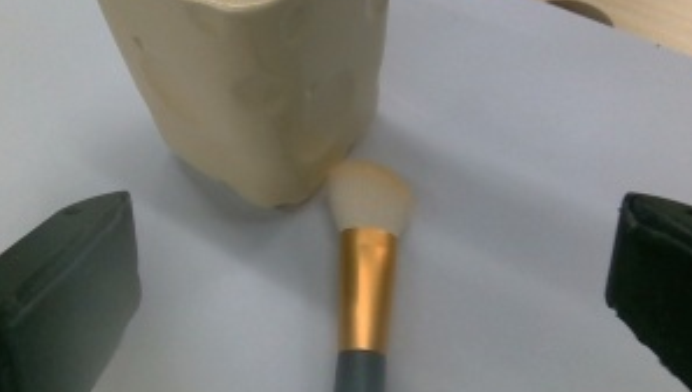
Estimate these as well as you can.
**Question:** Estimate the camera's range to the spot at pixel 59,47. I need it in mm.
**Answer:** 271

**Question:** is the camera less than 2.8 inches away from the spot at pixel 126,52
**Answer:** no

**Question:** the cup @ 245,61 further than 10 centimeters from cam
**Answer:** yes

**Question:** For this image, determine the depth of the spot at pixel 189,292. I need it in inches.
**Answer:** 7.8

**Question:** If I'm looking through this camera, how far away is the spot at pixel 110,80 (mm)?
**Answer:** 259

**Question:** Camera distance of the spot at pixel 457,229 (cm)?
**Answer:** 21.5

